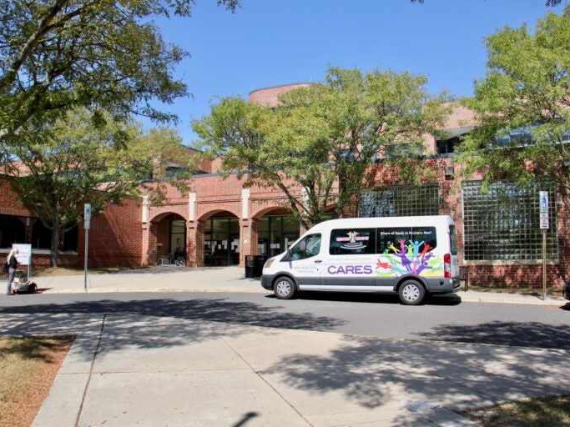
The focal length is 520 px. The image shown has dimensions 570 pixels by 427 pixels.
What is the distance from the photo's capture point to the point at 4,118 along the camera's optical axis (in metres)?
8.22

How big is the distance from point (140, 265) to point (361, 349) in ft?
92.3

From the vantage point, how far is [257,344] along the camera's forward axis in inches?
317

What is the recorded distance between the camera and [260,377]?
6.09 meters

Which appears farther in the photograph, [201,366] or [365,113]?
[365,113]

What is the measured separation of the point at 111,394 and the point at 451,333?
6.45 metres

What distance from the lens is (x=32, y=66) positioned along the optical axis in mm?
9127

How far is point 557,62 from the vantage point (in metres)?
14.2

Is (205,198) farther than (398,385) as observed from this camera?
Yes

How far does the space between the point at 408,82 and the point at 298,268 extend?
7650mm

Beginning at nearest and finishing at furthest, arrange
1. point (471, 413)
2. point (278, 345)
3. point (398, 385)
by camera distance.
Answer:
1. point (471, 413)
2. point (398, 385)
3. point (278, 345)

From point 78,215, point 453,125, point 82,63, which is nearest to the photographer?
point 82,63

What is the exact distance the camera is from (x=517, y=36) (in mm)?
15743

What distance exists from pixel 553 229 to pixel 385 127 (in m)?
7.14

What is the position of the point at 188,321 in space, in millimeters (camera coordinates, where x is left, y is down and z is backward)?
(1906, 2128, -10159)

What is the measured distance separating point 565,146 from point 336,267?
324 inches

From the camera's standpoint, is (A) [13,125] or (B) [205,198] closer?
(A) [13,125]

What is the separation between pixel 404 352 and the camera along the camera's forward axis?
7610 mm

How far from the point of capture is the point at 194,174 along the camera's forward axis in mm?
32260

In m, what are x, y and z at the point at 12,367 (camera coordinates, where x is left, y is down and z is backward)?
(3.26, 1.85, -6.15)

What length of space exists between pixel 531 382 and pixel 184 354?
439 cm

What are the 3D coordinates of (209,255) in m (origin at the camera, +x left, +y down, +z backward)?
(5.02, 2.79, -34.15)

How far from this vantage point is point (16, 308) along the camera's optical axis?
490 inches
